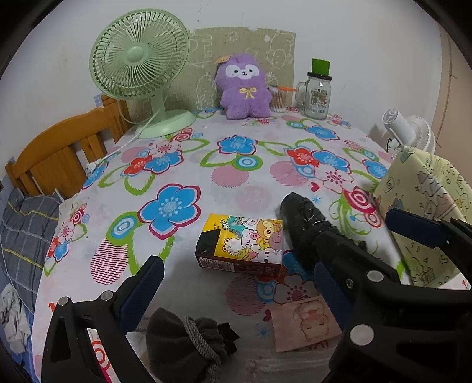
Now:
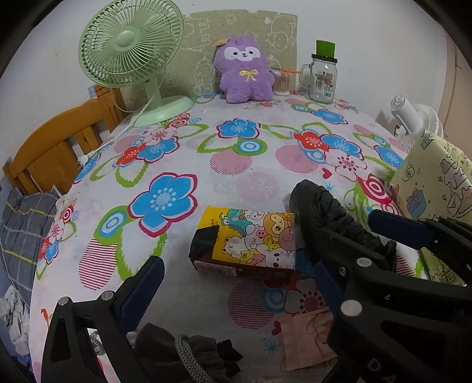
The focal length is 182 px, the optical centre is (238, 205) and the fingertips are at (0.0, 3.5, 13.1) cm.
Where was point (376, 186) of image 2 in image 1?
[361, 197]
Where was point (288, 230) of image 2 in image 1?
[277, 234]
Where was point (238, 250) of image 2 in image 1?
[235, 249]
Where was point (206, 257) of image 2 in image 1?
[209, 254]
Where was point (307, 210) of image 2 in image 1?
[293, 218]
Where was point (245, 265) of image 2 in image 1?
[241, 261]
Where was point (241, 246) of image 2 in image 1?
[238, 245]
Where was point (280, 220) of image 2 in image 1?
[270, 226]
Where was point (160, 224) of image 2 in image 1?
[168, 228]
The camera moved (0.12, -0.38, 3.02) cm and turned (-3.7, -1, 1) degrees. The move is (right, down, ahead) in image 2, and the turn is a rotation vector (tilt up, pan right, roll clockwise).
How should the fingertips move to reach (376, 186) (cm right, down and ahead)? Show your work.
Same point in image 1: (361, 197)
Lens distortion: too large to triangulate
Depth ~ 18.8 cm
Right of the camera ~ 18.3 cm
Down from the camera ~ -2.6 cm
From the fingertips = (right, down, depth) - fingertips = (18.3, -2.6, 18.8) - (0.0, 3.5, 13.1) = (18.3, -6.1, 5.7) cm
Between the fingers? no
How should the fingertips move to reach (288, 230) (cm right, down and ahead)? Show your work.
Same point in image 1: (277, 234)
Lens distortion: too large to triangulate
Depth ~ 12.7 cm
Right of the camera ~ 3.7 cm
Down from the camera ~ 1.8 cm
From the fingertips = (right, down, depth) - fingertips = (3.7, 1.8, 12.7) - (0.0, 3.5, 13.1) = (3.7, -1.7, -0.4) cm
Between the fingers? maybe
